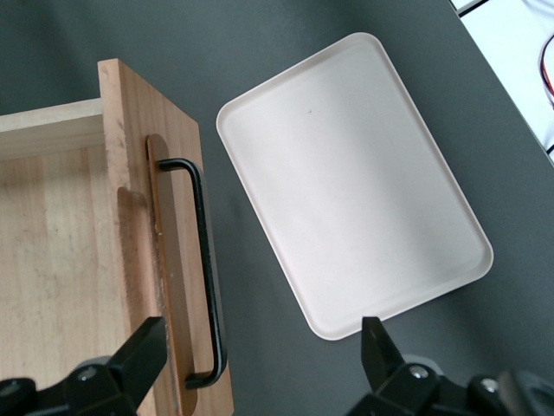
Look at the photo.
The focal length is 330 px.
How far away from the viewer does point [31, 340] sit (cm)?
Approximately 33.1 centimetres

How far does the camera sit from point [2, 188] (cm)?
Approximately 34.7 centimetres

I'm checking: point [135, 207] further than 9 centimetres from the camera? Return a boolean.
True

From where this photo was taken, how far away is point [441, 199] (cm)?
Approximately 46.8 centimetres

